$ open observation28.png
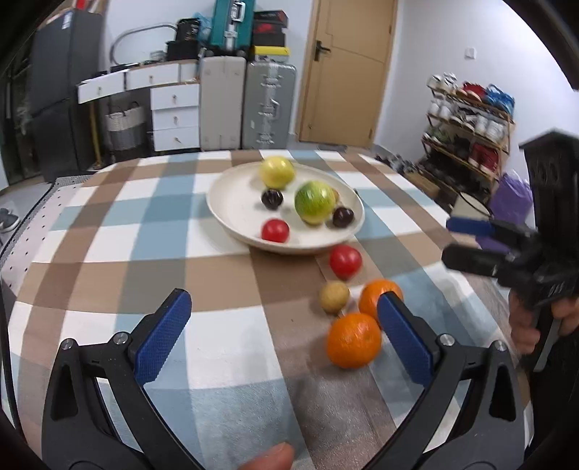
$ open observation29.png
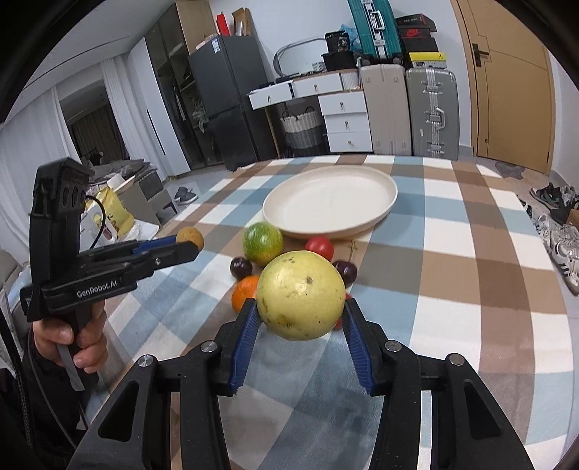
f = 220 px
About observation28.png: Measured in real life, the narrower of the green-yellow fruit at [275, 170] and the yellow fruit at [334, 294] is the yellow fruit.
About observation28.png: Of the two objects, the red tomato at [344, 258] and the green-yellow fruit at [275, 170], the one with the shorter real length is the red tomato.
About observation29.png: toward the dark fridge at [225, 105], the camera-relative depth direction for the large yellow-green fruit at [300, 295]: farther
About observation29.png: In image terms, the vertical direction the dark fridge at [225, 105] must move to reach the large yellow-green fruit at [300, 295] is down.
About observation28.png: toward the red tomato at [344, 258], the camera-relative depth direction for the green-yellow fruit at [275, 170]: closer
